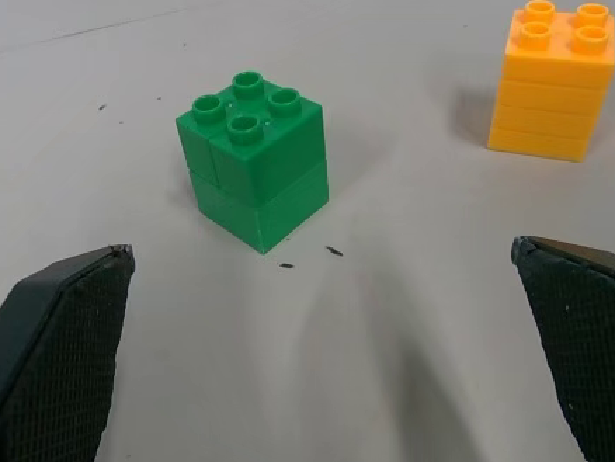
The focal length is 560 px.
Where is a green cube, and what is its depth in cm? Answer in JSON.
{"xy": [249, 159], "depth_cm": 13.8}
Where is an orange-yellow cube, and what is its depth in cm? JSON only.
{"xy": [553, 79], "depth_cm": 16.1}
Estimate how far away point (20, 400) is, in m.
0.06
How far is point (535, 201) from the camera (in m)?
0.17
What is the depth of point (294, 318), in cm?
14.5
